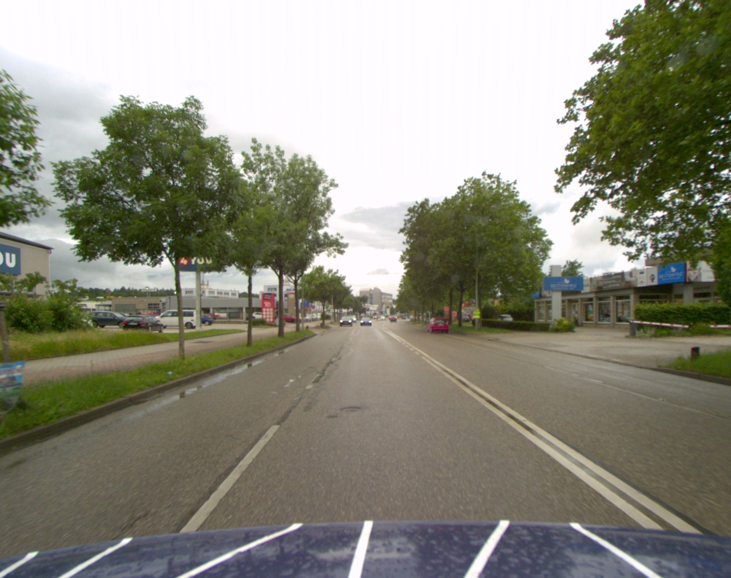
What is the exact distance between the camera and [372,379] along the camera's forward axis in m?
10.2

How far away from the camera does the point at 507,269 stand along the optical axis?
34246mm

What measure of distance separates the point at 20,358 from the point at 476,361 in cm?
1526

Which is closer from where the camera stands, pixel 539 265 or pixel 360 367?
pixel 360 367

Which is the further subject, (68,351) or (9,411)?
(68,351)

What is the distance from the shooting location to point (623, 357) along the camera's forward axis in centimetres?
1529

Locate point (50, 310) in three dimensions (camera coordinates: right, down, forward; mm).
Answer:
(-16099, 1160, 20728)

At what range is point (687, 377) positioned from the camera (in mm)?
10656

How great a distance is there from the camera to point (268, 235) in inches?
682

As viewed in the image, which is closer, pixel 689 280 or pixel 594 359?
pixel 594 359

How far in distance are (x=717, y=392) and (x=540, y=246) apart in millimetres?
30953

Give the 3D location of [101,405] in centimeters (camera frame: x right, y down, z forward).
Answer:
(-482, 214, 726)

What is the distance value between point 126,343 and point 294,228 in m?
10.0

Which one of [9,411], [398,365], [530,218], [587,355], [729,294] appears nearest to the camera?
[9,411]

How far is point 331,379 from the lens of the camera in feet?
34.8

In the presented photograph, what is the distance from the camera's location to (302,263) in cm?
3141

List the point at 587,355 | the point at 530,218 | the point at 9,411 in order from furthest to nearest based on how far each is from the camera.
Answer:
the point at 530,218, the point at 587,355, the point at 9,411

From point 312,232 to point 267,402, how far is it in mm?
19008

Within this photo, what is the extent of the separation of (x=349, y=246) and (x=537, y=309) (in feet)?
113

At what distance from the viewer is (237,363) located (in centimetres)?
1421

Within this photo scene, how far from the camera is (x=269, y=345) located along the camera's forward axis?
20.2 meters

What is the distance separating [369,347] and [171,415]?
45.7 feet

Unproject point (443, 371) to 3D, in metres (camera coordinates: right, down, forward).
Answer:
(2.23, 2.37, 11.41)
